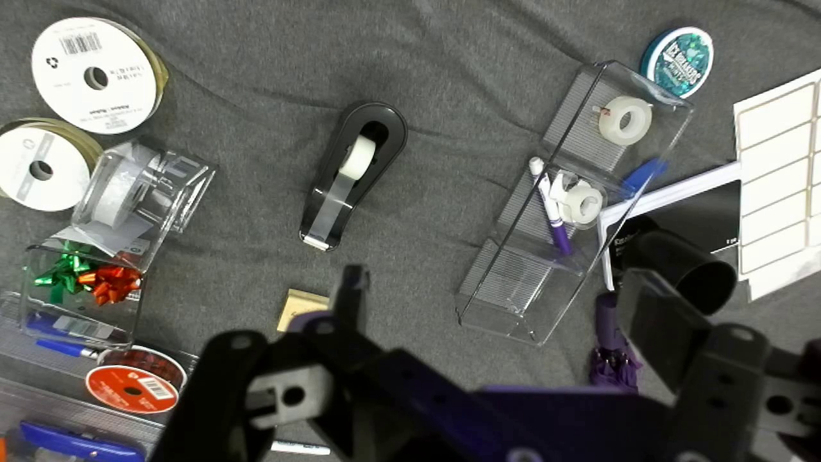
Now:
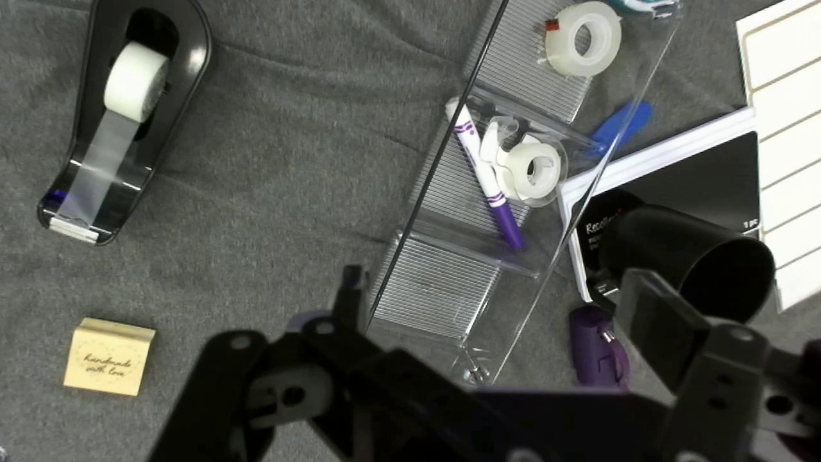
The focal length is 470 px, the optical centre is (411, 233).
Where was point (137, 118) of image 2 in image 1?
[356, 178]
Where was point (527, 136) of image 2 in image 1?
[581, 181]
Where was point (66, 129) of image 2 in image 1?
[296, 174]
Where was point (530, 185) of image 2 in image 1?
[581, 215]
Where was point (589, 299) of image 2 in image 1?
[612, 288]
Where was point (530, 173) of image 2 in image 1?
[581, 207]
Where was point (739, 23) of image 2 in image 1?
[735, 105]
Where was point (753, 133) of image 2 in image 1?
[738, 180]
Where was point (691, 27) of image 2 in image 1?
[701, 107]
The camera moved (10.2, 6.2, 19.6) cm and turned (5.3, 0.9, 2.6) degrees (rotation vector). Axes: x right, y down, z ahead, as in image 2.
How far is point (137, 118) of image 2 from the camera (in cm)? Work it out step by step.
Match in image 1: (356, 178)
Lens distortion: small
Without the rotation = (356, 178) rotated by (-5.3, -0.9, -2.6) degrees = (347, 224)
Parallax in x = 347 - 137 = 210 px
Pixels from centre = 347 - 411 = -64 px
Depth = (focal length * move right - pixels from centre * move ahead) / parallax = (470 * 10.2 - (-64) * 19.6) / 210 = (4794 - (-1254.4)) / 210 = 6048.4 / 210 = 28.8 cm
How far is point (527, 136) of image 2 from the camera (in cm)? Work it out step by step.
Match in image 1: (581, 181)
Lens distortion: small
Without the rotation = (581, 181) rotated by (-5.3, -0.9, -2.6) degrees = (570, 217)
Parallax in y = 217 - 136 = 81 px
Pixels from centre = 217 - 233 = -16 px
Depth = (focal length * move down - pixels from centre * move ahead) / parallax = (470 * 6.2 - (-16) * 19.6) / 81 = (2914 - (-313.6)) / 81 = 3227.6 / 81 = 39.8 cm
